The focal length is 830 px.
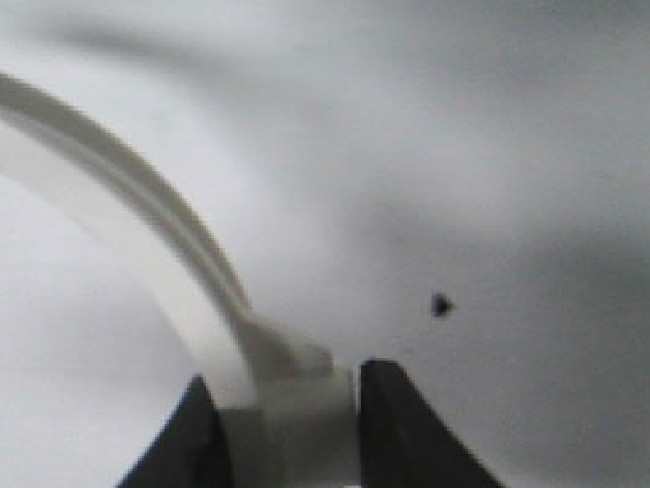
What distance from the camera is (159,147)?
6.62 inches

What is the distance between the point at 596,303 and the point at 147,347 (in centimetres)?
9.8

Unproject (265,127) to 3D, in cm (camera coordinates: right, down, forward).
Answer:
(-1.2, -2.4, 16.8)

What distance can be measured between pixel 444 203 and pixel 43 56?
8.7 cm

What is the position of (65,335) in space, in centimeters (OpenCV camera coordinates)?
(-5.7, 2.0, 18.0)

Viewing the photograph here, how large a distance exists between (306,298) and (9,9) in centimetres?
8.4

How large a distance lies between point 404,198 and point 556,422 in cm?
6.3

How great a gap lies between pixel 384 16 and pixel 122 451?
0.366 feet

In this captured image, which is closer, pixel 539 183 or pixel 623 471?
pixel 539 183

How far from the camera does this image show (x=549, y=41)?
165mm

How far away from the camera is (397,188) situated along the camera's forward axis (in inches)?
6.81

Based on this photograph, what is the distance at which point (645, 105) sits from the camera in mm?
170

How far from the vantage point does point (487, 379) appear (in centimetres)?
18.7

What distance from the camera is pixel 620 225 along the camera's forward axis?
0.584 feet

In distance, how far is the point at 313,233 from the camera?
175 millimetres

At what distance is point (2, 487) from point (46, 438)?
0.016m

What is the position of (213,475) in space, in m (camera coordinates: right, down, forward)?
(-0.012, 0.024, 0.089)

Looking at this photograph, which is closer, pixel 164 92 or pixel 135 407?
pixel 164 92

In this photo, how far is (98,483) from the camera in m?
0.191

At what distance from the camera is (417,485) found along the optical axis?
0.084 m
